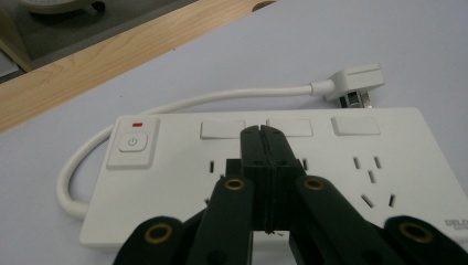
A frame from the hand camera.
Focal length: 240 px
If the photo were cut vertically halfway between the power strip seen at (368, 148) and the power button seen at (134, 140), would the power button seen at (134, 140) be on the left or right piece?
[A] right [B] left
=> [B]
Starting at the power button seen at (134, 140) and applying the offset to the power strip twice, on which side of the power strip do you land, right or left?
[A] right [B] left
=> [A]
